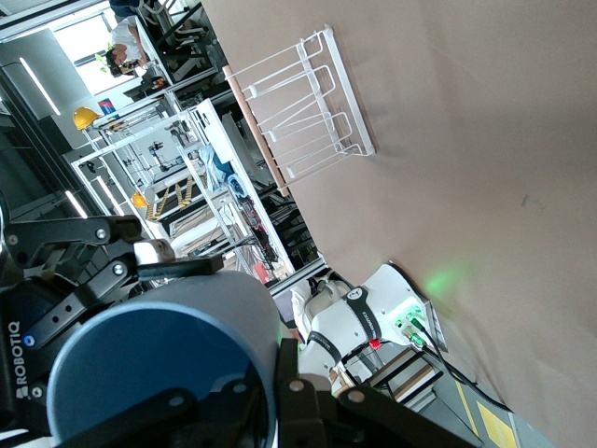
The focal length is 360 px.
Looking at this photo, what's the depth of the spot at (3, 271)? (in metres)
The depth is 0.216 metres.
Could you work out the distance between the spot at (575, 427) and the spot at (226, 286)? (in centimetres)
Best guess: 68.5 centimetres.
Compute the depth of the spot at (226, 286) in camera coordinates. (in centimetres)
Depth: 16.1 centimetres.
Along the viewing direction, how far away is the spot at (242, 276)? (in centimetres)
Its depth is about 18.2 centimetres.
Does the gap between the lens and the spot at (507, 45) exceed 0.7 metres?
no
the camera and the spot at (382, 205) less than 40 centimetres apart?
no
